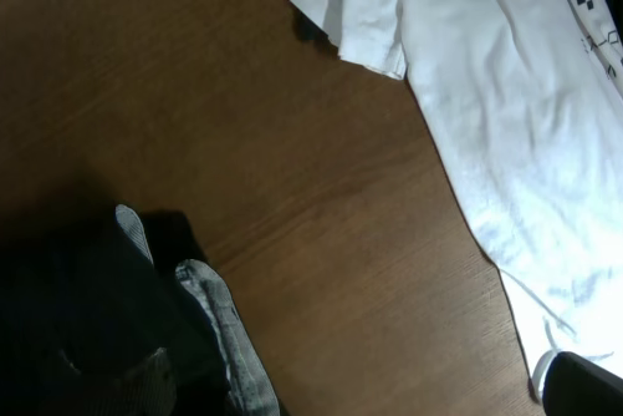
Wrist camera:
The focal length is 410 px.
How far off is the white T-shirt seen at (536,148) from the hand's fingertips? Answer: 12.8 in
